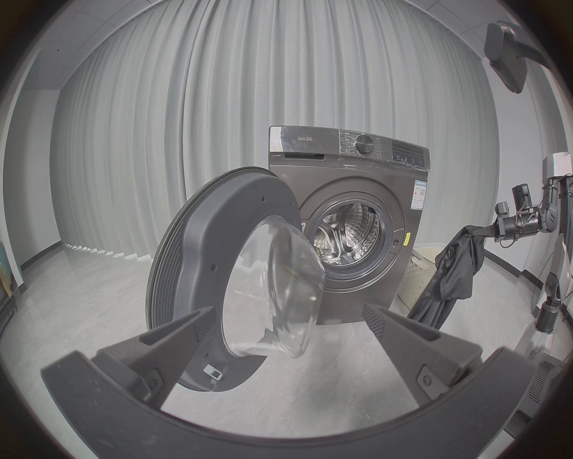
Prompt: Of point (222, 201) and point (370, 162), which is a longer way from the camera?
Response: point (370, 162)

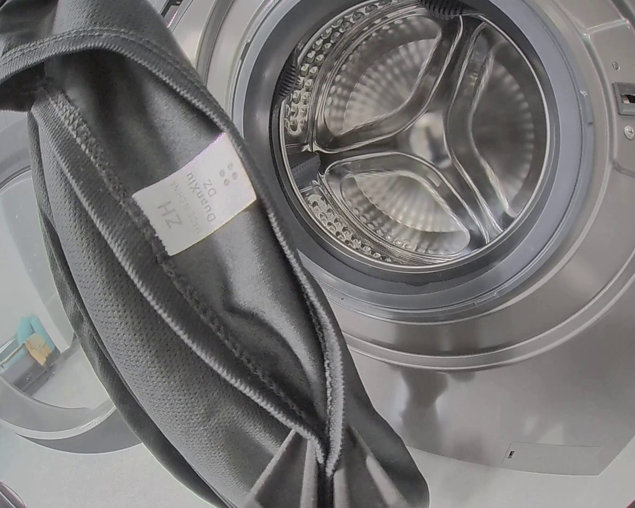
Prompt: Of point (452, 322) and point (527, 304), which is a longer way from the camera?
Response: point (452, 322)

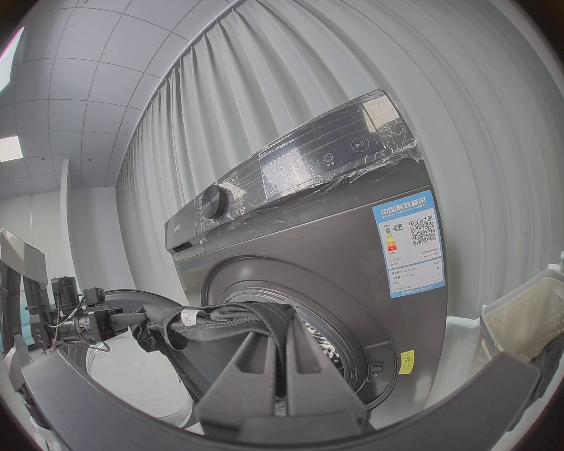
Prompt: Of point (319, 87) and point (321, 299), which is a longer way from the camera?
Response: point (319, 87)

